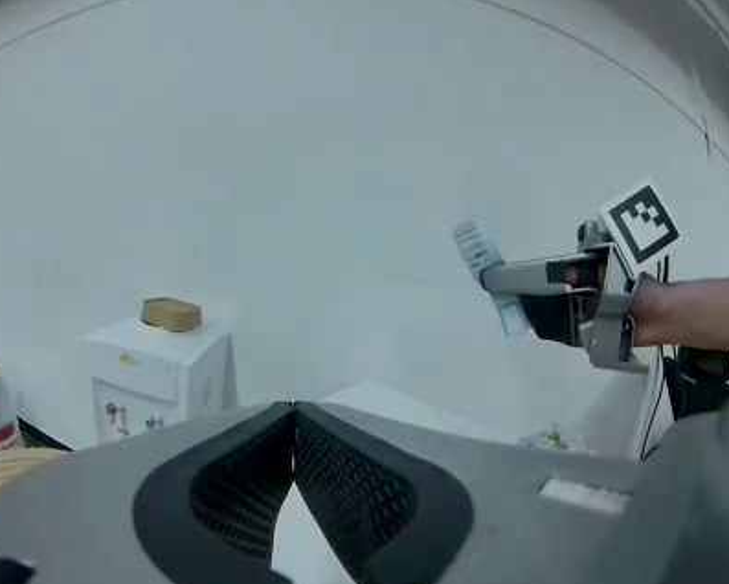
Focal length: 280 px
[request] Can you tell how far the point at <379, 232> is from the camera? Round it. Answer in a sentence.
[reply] The point at <379, 232> has a depth from the camera of 81 centimeters.
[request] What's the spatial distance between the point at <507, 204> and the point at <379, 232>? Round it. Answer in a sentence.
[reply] The point at <507, 204> and the point at <379, 232> are 45 centimeters apart.
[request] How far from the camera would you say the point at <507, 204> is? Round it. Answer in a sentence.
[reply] In camera coordinates, the point at <507, 204> has a depth of 87 centimeters.
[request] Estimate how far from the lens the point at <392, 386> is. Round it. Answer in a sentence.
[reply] The camera sees the point at <392, 386> at a depth of 85 centimeters.
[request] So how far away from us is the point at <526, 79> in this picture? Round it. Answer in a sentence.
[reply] The z-distance from the camera to the point at <526, 79> is 84 centimeters.
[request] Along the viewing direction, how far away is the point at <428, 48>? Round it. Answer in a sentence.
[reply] In camera coordinates, the point at <428, 48> has a depth of 76 centimeters.
